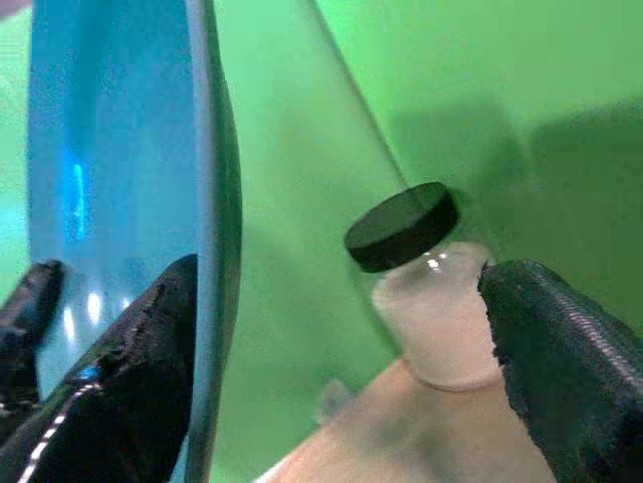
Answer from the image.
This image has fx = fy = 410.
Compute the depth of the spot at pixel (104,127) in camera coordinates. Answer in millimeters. ~193 mm
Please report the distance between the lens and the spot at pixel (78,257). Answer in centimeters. ~21.6 cm
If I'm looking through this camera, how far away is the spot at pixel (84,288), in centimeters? ~21.2 cm
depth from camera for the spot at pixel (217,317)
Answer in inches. ~2.7 in
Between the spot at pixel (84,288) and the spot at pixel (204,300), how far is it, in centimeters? ~17.9 cm
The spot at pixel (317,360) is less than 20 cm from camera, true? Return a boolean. False
